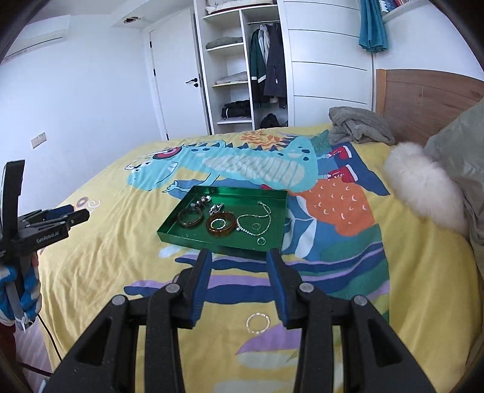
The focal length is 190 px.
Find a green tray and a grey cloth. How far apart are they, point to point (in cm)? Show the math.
Green tray: at (239, 201), depth ≈ 54.6 cm
Grey cloth: at (362, 126), depth ≈ 59.1 cm
Difference in the image plane ≈ 59.2 cm
Depth difference = 59.1 − 54.6 = 4.5 cm
Straight-line distance = √(difference in the image plane² + depth difference²) = √(59.2² + 4.5²) = 59.4 cm
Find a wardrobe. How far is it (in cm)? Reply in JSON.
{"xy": [328, 70], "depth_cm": 104.5}
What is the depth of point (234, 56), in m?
1.588
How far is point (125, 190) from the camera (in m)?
0.698
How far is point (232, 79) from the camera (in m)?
1.449
